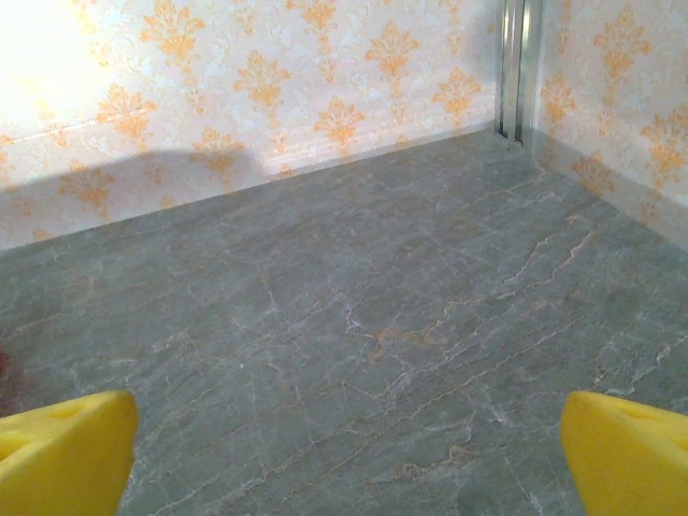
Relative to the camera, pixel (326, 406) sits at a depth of 224 millimetres.
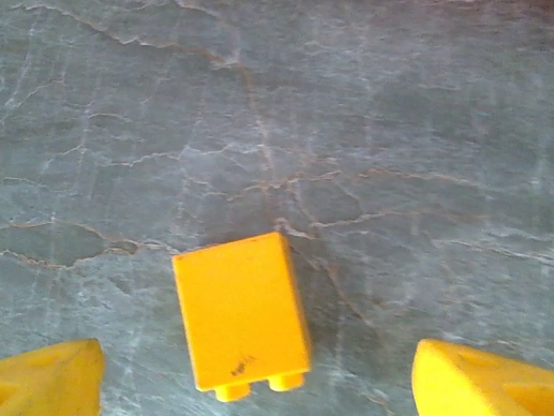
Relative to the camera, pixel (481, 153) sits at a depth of 146 millimetres.
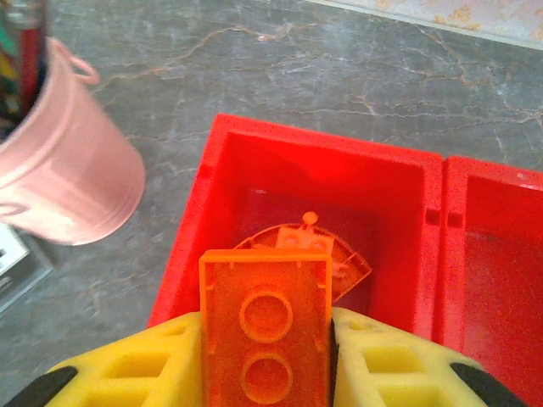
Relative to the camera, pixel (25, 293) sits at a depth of 221 millimetres.
